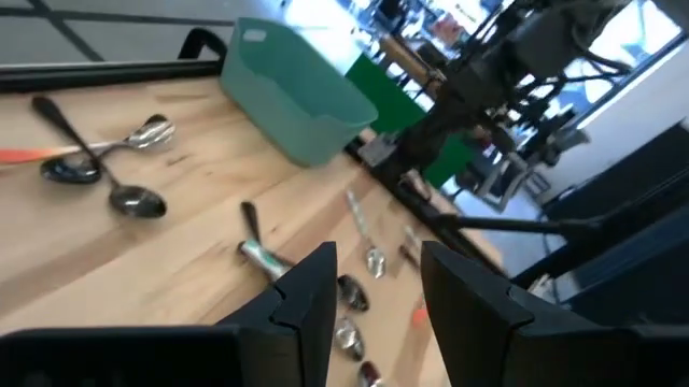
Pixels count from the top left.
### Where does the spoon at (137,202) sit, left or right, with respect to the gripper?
Left

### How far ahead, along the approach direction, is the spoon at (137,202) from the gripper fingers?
Roughly 23.9 centimetres

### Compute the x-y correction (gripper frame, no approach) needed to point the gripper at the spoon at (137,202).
23.0 centimetres to the left; 7.3 centimetres down

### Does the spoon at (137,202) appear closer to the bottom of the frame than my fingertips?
No

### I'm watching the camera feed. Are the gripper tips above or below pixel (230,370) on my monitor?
Above

